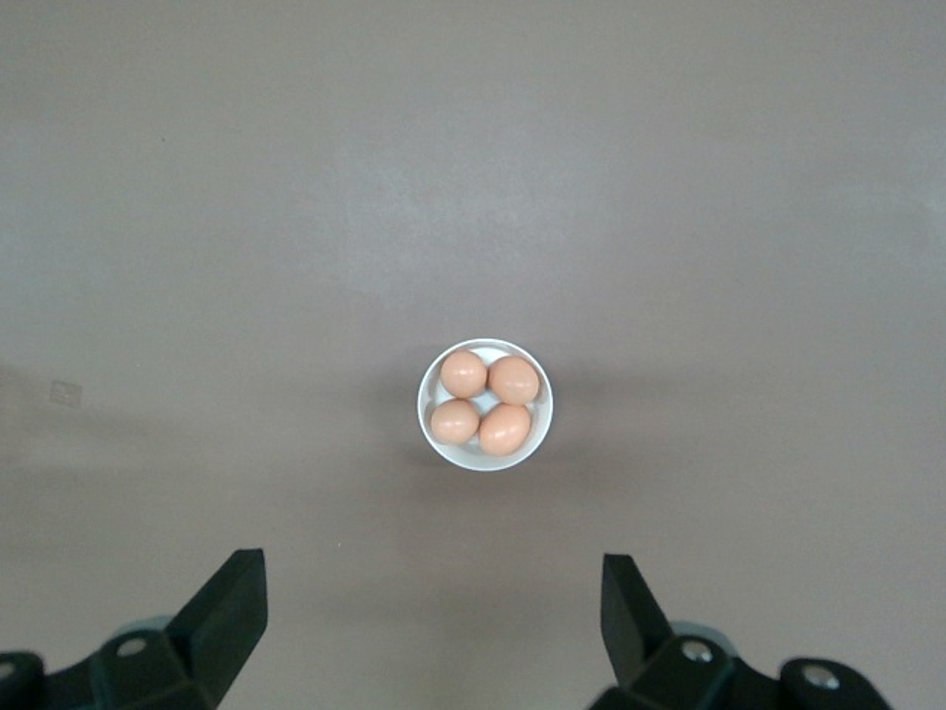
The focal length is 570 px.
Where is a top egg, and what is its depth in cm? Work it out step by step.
Position in the image: (461, 370)
Edge pixels: (441, 374), (487, 374)
Size in pixels = 487 − 441 = 46 px
True size ≈ 4.0 cm
Distance from the camera = focal length × true size / size in pixels = 570 × 4.0 / 46 = 49.6 cm
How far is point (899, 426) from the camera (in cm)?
55.7
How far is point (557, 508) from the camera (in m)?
0.567
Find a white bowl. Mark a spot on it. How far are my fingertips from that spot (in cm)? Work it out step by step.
Where the fingertips would meet: at (439, 565), depth ≈ 16.4 cm
White bowl: at (467, 457), depth ≈ 52.2 cm
Ahead = object depth − fingertip depth = 52.2 − 16.4 = 35.8 cm
Right of the fingertips ≈ 0.3 cm
Down from the fingertips ≈ 3.2 cm
Distance = √(ahead² + right² + down²) = √(35.8² + 0.3² + 3.2²) = 35.9 cm
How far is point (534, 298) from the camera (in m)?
0.541
